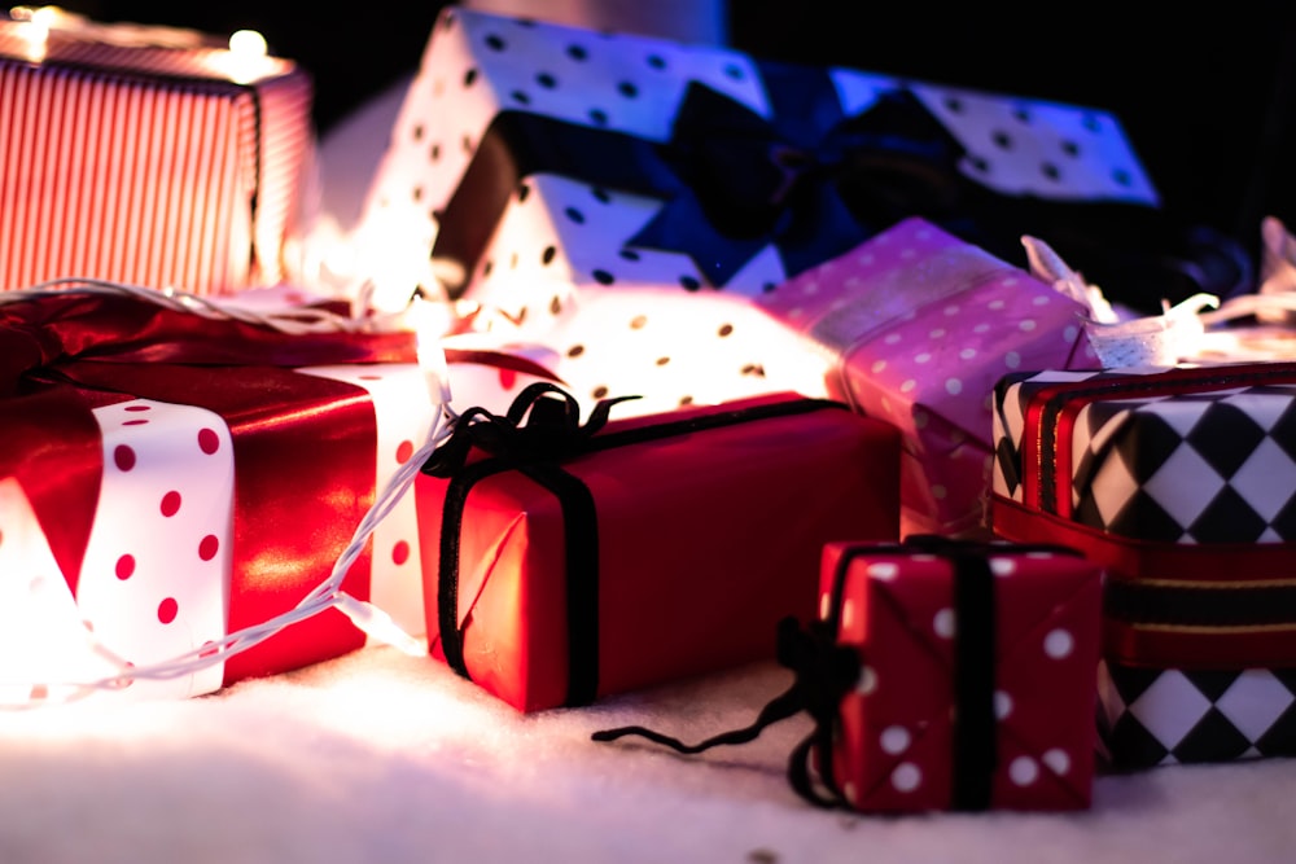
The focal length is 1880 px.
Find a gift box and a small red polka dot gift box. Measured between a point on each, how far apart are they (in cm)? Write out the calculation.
Gift box: at (636, 538), depth ≈ 45.0 cm
Small red polka dot gift box: at (938, 679), depth ≈ 39.4 cm
Offset across the image ≈ 6.9 cm
Depth offset = 45.0 - 39.4 = 5.6 cm
Straight-line distance = √(offset across the image² + depth offset²) = √(6.9² + 5.6²) = 8.9 cm
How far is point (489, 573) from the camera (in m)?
0.446
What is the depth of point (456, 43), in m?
0.638
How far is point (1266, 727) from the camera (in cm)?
42.5
